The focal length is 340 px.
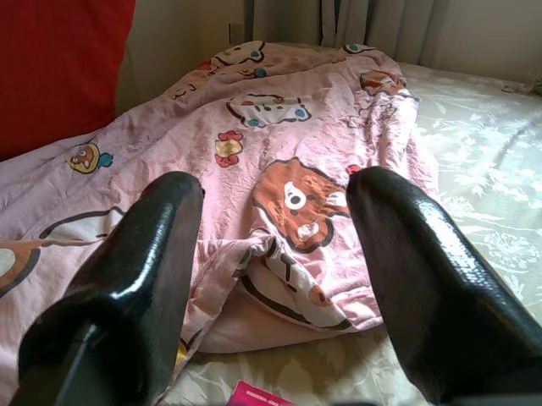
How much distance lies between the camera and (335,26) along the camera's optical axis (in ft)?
4.156

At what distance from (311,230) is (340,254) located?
0.197 ft

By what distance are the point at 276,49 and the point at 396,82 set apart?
40.2 cm

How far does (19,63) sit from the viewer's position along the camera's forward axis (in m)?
0.512

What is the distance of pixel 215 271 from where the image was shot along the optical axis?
39.7 cm

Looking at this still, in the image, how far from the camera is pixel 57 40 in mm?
536

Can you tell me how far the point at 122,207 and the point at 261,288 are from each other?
29.6 cm

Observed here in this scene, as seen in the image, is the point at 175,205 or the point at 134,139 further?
the point at 134,139

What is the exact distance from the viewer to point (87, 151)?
644 millimetres

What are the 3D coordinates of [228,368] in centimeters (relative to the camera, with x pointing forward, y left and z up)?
(39.2, 4.5, -19.8)

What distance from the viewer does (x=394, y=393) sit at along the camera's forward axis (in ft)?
1.256

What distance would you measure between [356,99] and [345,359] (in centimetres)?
67.9

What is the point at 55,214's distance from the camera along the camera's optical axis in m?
0.532

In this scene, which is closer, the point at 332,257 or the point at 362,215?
the point at 362,215

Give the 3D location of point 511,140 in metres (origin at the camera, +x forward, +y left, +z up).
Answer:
(0.824, -0.603, 0.140)

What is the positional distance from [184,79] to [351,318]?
2.735 feet

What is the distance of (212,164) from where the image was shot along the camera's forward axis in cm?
66.7

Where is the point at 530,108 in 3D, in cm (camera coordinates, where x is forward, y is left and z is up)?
(96.2, -75.6, 25.5)

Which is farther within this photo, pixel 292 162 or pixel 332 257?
pixel 292 162

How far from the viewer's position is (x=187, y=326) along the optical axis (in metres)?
0.379

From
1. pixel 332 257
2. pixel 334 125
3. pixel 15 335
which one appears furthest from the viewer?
pixel 334 125

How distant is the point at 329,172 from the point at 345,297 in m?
0.313

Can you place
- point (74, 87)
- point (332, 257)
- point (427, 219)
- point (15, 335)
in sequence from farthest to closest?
point (74, 87), point (332, 257), point (15, 335), point (427, 219)
